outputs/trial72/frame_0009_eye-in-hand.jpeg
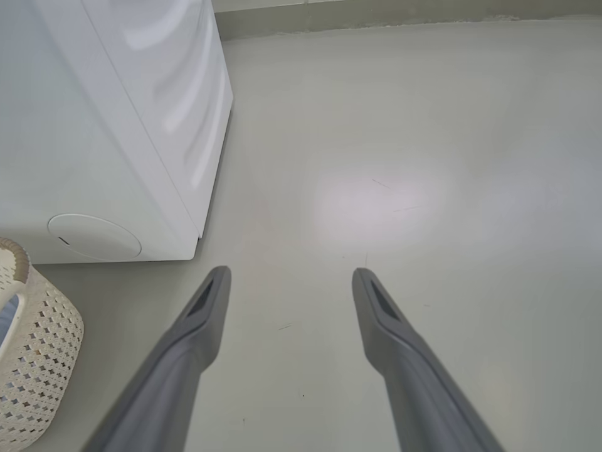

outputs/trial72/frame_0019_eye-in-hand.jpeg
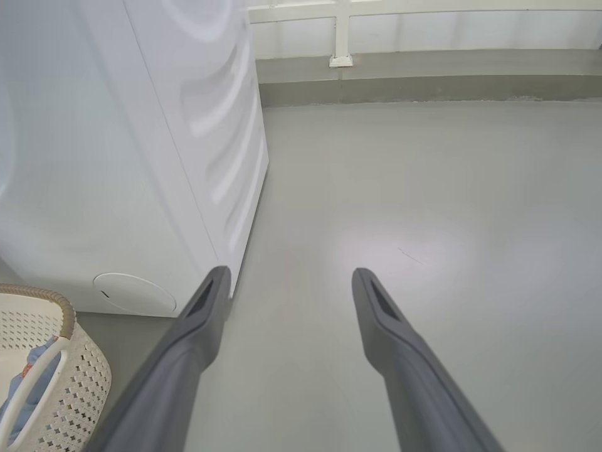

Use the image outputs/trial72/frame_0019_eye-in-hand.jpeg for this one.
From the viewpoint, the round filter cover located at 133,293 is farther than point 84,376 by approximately 64 mm.
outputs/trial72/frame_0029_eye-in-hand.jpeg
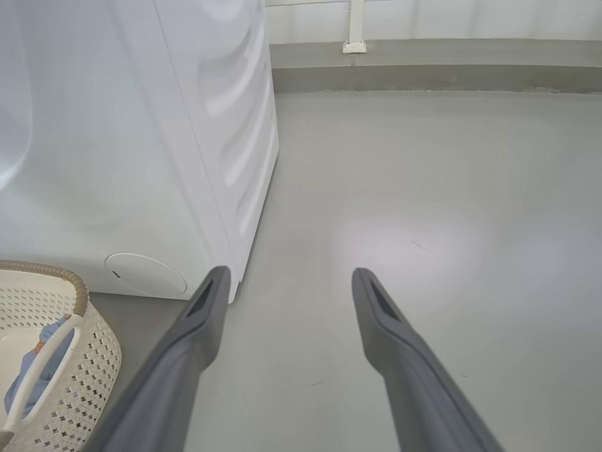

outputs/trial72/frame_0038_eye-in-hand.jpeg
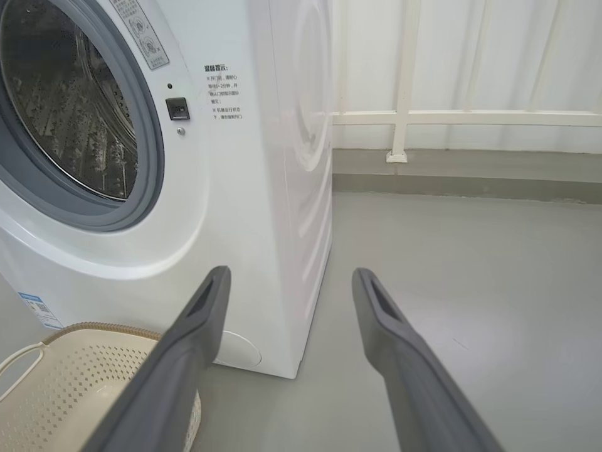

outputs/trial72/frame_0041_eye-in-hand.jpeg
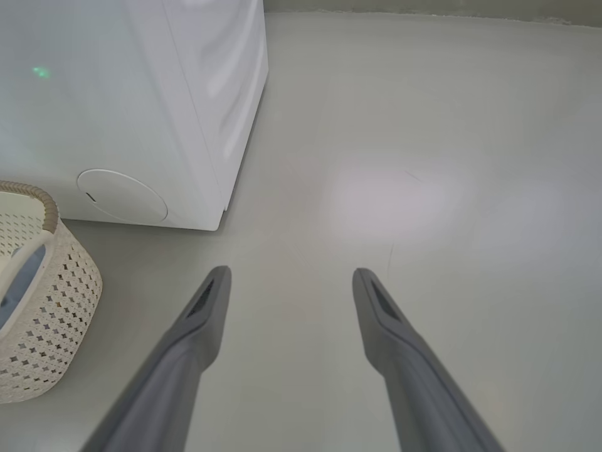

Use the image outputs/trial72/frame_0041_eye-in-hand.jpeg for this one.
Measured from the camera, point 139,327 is 351 mm away.
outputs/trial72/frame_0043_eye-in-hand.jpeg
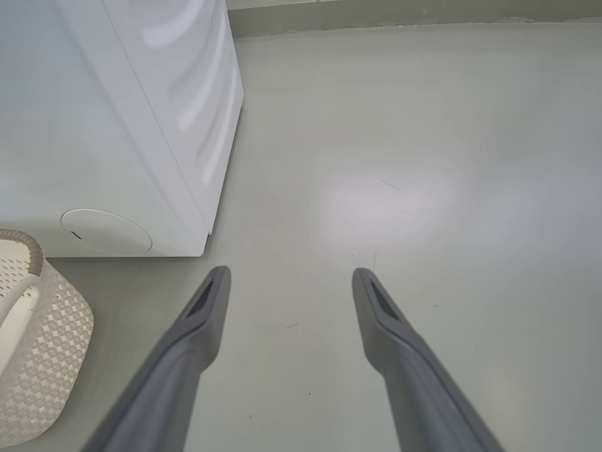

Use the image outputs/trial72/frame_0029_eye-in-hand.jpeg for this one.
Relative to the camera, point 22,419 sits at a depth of 225 mm.
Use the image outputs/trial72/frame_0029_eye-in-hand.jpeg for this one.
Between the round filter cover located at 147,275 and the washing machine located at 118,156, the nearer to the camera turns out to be the washing machine.
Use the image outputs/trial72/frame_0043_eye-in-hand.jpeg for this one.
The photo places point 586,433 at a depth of 290 mm.
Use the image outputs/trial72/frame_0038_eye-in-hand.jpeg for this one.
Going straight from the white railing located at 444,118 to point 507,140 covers 313 mm.
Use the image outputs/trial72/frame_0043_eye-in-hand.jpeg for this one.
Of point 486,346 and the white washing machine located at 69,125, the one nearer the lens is the white washing machine located at 69,125.
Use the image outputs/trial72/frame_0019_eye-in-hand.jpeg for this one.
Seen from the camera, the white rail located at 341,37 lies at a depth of 856 mm.
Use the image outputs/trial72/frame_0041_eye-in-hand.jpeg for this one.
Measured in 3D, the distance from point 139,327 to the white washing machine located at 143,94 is 263 mm.
